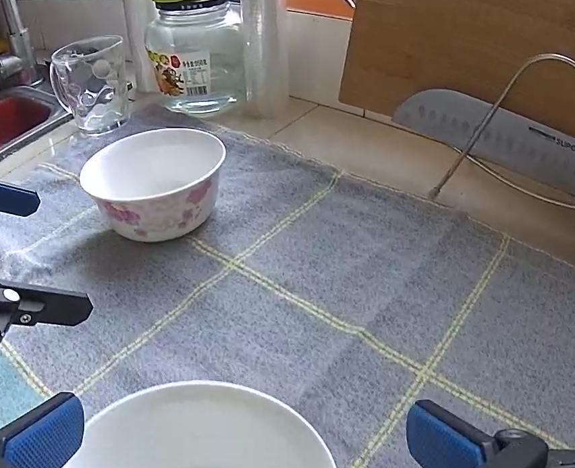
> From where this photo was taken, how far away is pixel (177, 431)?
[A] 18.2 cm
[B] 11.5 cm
[A]
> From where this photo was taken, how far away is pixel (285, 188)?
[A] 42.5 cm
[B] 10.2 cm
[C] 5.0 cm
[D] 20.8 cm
[A]
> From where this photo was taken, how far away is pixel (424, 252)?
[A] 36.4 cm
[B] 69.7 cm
[A]
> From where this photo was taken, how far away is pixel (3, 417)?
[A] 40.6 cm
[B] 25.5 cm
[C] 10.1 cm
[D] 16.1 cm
[B]
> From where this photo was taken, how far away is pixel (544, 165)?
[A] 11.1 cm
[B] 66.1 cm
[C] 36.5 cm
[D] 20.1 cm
[C]
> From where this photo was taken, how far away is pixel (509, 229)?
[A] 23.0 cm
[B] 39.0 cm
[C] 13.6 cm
[B]
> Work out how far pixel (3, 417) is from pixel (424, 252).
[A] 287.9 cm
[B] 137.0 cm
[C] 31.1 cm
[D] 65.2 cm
[C]
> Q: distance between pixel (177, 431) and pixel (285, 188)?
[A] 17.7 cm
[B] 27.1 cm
[B]
